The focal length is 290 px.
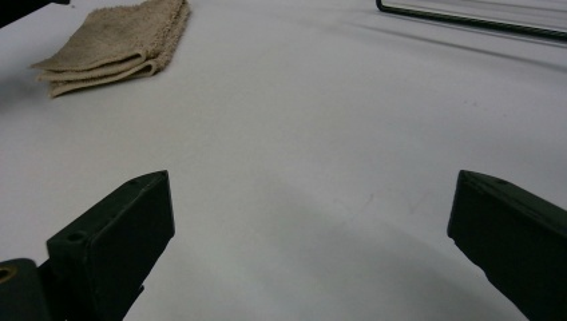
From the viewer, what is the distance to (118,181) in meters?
0.188

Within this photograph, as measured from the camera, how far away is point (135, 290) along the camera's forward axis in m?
0.073

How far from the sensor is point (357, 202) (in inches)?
5.51

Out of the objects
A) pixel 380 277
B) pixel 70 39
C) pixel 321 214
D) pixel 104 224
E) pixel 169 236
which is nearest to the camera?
pixel 104 224

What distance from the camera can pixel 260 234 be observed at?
142 millimetres

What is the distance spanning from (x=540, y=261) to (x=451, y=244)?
0.059 m

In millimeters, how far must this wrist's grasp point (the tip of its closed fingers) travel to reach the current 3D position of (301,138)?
64

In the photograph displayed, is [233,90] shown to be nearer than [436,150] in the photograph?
No

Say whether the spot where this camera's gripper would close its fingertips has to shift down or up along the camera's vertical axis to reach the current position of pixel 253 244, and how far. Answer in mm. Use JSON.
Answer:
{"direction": "down", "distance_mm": 34}

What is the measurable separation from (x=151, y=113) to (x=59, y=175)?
0.253 feet

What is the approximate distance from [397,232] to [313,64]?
0.136m

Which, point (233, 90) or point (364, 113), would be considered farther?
point (233, 90)

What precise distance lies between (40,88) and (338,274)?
0.347 metres

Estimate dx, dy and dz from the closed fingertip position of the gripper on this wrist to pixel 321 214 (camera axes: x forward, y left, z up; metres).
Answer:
(0.028, -0.010, -0.020)

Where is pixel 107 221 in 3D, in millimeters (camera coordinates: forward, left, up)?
(64, 39, -14)

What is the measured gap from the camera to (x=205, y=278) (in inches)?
5.30

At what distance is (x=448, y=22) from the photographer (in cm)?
20.8

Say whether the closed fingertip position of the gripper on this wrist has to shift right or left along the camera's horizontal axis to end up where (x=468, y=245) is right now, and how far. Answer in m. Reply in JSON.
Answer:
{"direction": "right", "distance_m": 0.045}

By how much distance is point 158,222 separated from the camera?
8.4 cm

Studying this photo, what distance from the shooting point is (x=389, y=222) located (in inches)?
5.13

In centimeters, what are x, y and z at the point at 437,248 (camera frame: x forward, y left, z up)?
(11.9, -6.4, -3.6)

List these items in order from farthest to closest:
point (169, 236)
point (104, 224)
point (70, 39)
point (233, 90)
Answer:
point (70, 39)
point (233, 90)
point (169, 236)
point (104, 224)

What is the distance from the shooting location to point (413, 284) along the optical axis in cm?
11.3

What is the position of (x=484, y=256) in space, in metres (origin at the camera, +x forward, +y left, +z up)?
(0.079, -0.055, -0.026)

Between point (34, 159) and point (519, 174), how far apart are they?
315 mm

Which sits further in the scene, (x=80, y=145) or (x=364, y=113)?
(x=80, y=145)

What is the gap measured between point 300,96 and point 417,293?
13.3cm
